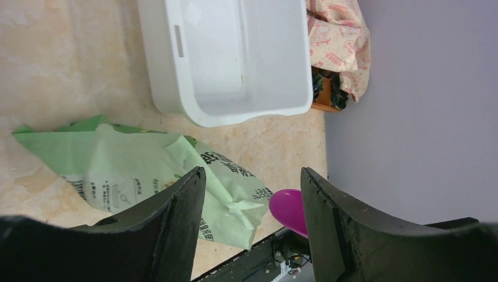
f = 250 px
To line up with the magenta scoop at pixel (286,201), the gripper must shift right.
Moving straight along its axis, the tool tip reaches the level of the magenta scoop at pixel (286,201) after 3.0 in.
